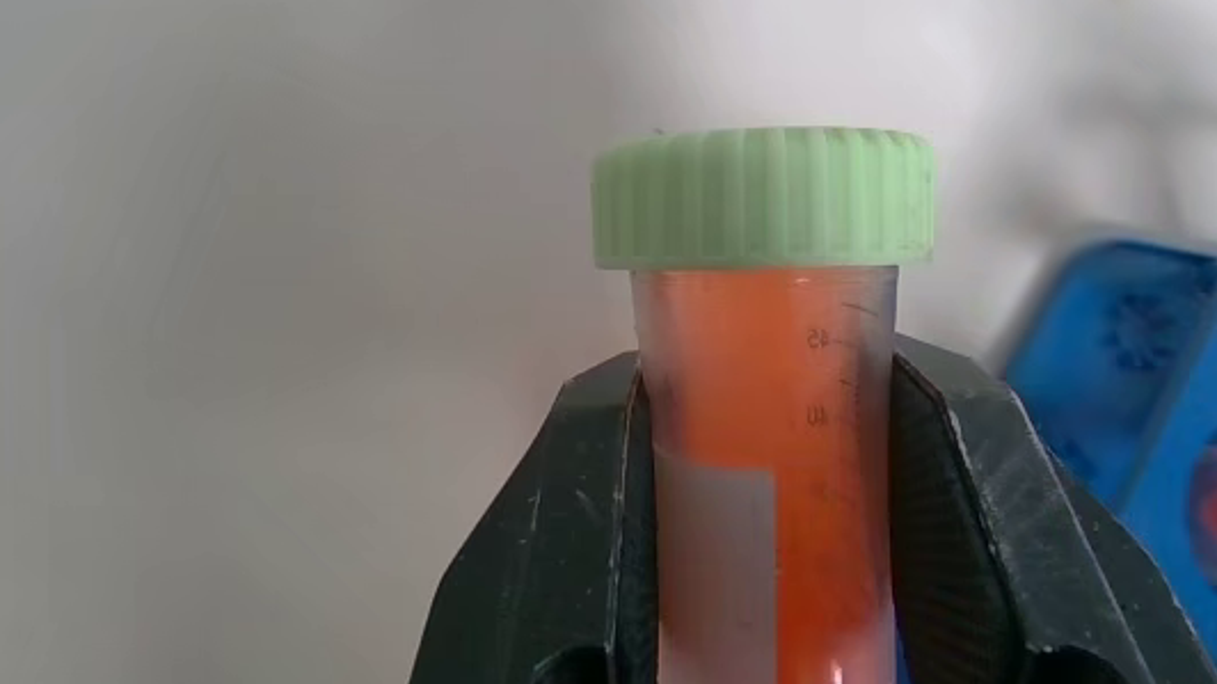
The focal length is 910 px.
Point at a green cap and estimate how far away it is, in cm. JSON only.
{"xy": [730, 200], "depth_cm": 7.7}
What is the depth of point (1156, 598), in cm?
6.1
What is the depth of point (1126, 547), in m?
0.06
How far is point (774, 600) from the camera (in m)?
0.08
